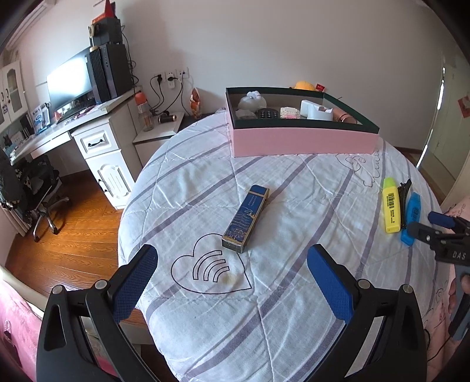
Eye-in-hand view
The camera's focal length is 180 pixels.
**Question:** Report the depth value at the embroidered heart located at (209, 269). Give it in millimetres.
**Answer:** Around 146 millimetres.

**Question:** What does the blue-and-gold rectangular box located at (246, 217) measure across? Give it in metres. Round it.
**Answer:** That'd be about 0.02 metres.

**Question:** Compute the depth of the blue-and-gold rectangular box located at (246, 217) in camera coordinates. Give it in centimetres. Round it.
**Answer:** I'd say 17 centimetres.

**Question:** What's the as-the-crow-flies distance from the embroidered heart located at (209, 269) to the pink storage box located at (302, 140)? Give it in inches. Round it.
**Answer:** About 9 inches apart.

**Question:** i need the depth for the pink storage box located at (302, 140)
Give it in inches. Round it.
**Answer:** Roughly 10 inches from the viewpoint.

